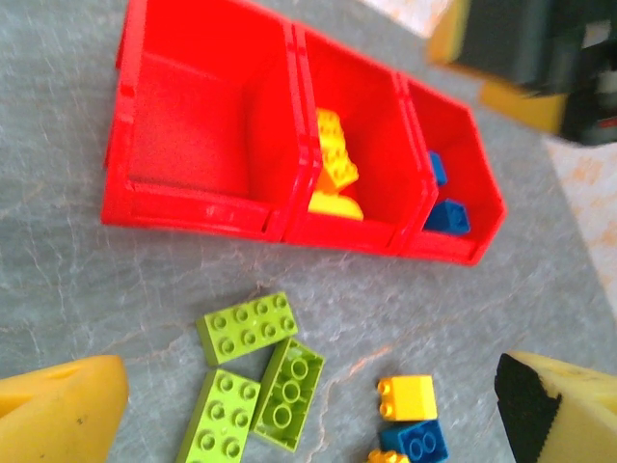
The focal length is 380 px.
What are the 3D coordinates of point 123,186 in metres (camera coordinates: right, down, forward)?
(-0.102, -0.026, 0.214)

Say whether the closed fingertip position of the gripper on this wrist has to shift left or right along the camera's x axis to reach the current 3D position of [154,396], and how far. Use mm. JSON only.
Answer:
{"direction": "left", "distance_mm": 90}

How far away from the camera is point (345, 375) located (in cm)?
30.3

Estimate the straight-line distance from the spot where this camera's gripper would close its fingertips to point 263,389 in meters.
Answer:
0.17

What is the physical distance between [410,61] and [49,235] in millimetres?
544

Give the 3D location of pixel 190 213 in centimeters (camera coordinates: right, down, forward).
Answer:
(-7.2, -1.2, 24.1)

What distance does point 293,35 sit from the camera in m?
0.31

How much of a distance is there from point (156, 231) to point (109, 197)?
0.06 m

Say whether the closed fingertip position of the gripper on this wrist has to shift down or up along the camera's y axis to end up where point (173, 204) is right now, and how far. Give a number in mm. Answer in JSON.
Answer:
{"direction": "up", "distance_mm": 52}

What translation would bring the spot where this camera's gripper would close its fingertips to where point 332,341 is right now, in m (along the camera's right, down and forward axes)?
(0.022, 0.054, 0.215)

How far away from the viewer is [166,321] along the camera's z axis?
24.5 cm

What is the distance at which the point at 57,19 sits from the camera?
285 millimetres

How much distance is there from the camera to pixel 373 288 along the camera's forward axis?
355mm

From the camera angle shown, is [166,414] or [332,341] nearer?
[166,414]

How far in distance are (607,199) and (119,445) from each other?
2.804 feet

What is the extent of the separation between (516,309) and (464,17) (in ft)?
1.33

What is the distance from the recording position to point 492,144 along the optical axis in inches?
24.63

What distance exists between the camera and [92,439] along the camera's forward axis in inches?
3.23

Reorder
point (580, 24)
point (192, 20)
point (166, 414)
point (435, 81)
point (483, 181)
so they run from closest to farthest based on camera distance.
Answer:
point (580, 24) < point (166, 414) < point (192, 20) < point (483, 181) < point (435, 81)

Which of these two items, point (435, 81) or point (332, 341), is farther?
point (435, 81)

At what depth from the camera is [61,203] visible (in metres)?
0.24

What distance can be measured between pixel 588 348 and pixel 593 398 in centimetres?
60.8

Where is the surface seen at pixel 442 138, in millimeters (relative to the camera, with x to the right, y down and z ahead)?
(166, -112, 449)

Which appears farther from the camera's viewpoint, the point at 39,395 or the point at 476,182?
the point at 476,182

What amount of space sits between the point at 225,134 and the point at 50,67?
0.13 meters

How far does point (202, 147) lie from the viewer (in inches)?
12.16

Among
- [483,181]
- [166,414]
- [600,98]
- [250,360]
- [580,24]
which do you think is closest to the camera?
[580,24]
